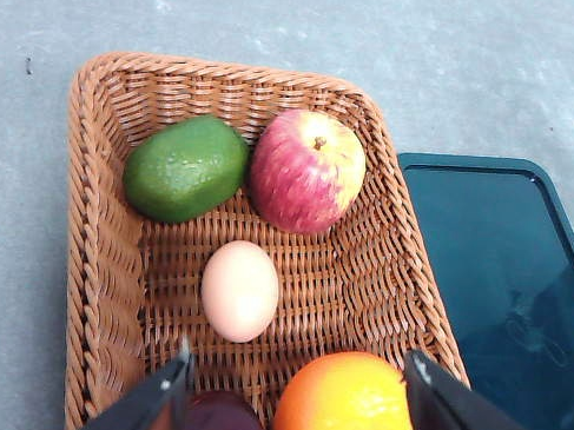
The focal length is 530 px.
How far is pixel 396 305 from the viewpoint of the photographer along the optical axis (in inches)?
12.60

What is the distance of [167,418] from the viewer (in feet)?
0.342

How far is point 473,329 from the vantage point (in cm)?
37.6

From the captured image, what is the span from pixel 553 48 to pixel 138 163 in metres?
0.505

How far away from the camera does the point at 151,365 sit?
0.294 m

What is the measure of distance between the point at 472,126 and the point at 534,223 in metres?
0.106

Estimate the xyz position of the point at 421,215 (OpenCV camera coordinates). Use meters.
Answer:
(0.106, 0.000, 0.418)

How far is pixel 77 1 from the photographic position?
43.1 cm

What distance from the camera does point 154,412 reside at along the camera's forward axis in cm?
9.8

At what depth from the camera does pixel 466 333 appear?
0.373 m

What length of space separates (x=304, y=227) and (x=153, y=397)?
0.783ft

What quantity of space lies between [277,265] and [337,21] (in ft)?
0.904

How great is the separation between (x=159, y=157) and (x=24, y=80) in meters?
0.146

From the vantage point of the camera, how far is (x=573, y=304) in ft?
1.360

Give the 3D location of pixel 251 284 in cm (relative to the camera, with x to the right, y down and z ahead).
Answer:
(-1.9, 3.8, 29.4)

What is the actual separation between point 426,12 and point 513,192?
0.732 feet

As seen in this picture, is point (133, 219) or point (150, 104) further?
point (150, 104)

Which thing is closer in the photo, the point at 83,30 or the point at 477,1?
the point at 83,30

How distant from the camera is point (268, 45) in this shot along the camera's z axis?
46.9 cm

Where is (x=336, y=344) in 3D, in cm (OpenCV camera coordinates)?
(3.1, 8.2, 33.4)

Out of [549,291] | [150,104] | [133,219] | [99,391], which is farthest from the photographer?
[549,291]

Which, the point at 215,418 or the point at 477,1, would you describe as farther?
the point at 477,1

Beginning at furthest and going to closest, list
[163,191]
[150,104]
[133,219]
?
[150,104] → [133,219] → [163,191]
